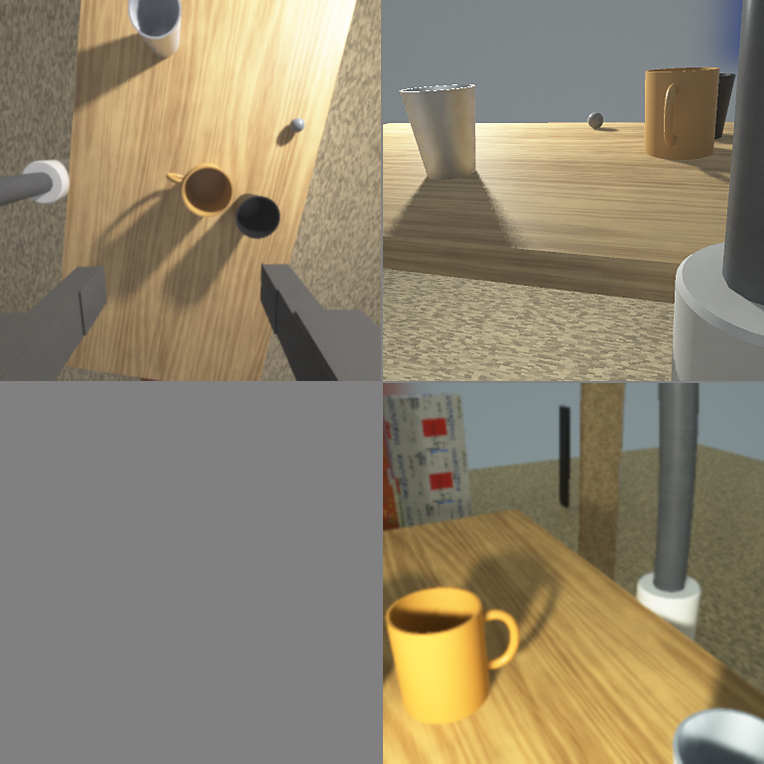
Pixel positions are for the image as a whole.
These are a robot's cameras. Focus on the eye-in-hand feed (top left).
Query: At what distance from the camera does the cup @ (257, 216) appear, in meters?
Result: 0.474
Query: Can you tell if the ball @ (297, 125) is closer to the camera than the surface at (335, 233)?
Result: yes
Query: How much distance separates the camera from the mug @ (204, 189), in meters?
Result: 0.478
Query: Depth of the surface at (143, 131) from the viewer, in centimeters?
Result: 46.6
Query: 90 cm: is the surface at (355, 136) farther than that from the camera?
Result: yes
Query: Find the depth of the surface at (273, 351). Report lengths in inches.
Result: 63.6
